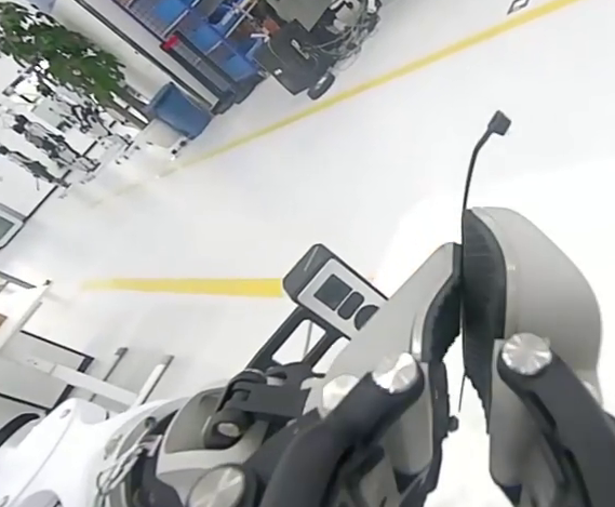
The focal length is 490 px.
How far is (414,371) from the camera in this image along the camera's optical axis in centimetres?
8.3

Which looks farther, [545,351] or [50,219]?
[50,219]

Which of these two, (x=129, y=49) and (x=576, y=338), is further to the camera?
(x=129, y=49)

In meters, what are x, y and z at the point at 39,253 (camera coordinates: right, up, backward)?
(-2.580, 0.016, -6.147)

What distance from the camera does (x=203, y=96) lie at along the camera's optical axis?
548.6cm

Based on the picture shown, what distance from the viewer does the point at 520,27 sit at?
2.056 m

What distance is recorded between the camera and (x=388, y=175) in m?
2.207

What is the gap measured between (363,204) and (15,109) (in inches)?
212.26

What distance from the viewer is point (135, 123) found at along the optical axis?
232.53 inches

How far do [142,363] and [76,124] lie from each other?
4117mm

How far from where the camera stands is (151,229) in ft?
15.032

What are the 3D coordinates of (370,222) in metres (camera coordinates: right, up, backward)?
(0.290, 0.135, -2.094)

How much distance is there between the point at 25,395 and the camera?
3277 millimetres

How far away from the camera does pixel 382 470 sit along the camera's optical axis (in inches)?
3.21

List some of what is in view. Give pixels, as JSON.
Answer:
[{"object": "zip tie", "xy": [469, 182]}]

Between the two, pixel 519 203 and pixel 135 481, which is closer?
pixel 135 481

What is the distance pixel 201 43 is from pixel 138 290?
2553mm

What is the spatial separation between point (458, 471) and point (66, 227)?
6.378 meters
